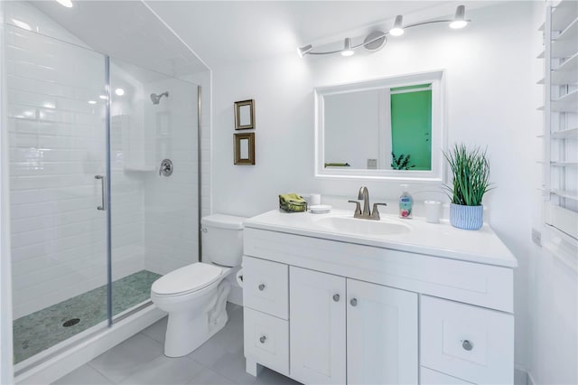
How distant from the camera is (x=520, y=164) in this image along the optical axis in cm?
139

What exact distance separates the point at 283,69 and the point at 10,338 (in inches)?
75.8

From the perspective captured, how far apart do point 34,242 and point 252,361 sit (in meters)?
1.78

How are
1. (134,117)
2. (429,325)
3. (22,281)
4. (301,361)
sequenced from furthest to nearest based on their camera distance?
(134,117) → (22,281) → (301,361) → (429,325)

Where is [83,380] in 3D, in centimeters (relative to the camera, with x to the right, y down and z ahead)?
(-114, 104, 154)

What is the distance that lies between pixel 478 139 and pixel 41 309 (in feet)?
10.0

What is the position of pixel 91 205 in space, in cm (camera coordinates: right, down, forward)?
(-158, 10, 222)

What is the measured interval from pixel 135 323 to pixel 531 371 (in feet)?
7.73

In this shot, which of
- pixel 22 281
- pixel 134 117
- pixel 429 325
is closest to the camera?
pixel 429 325

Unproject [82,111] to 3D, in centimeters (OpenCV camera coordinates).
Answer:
(-163, -64, 220)

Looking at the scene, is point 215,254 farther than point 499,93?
Yes

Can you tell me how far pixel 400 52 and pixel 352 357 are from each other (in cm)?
162

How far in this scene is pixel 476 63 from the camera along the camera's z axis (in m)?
1.44

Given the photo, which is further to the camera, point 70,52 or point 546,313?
point 70,52

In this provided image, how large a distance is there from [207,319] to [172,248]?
909 millimetres

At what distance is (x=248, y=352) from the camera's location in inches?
61.3

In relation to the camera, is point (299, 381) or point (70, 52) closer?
point (299, 381)

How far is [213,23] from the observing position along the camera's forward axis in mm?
1941

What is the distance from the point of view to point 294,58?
76.7 inches

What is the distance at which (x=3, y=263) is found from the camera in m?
0.53

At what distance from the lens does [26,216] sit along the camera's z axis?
1.96 metres

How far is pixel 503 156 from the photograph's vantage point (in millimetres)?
1423

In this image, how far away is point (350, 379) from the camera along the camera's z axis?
126 centimetres
